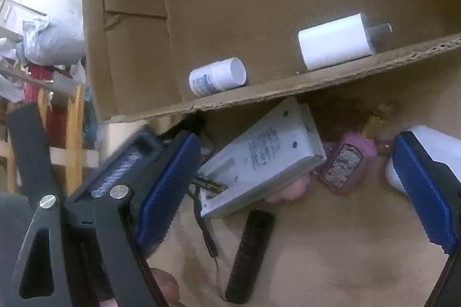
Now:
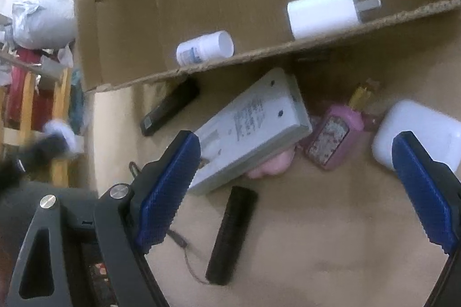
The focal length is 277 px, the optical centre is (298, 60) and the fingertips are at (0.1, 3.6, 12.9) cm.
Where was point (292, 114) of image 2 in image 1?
[306, 146]
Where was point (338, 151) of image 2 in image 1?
[353, 176]
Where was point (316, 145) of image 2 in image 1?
[331, 171]
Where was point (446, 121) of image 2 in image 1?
[458, 145]
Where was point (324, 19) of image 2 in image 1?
[335, 48]
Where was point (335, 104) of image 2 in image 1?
[348, 131]
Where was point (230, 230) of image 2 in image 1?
[249, 251]
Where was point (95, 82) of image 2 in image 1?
[109, 112]
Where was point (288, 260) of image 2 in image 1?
[305, 278]
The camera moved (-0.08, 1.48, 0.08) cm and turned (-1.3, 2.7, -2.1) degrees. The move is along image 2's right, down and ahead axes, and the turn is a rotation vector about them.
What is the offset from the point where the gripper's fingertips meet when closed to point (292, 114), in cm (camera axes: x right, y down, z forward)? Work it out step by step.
In image 1: (306, 146)
Lens distortion: too large to triangulate
Depth by eye ≈ 15.3 cm
Right of the camera = (x - centre x) · depth / focal length = (292 - 298) · 15.3 / 277 = -0.3 cm
Down from the camera = (y - centre y) · depth / focal length = (114 - 60) · 15.3 / 277 = 3.0 cm
From the fingertips = (right, down, depth) - fingertips = (-0.3, 3.0, 15.3) - (0.1, 3.6, 12.9) = (-0.4, -0.6, 2.4) cm
Would the fingertips close on that exact spot? no
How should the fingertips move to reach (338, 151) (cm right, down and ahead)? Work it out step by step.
In image 1: (353, 176)
Lens distortion: too large to triangulate
Depth by eye ≈ 16.6 cm
Right of the camera ≈ 2.5 cm
Down from the camera ≈ 5.7 cm
From the fingertips = (right, down, depth) - fingertips = (2.5, 5.7, 16.6) - (0.1, 3.6, 12.9) = (2.4, 2.1, 3.7) cm
Would the fingertips close on that exact spot? no
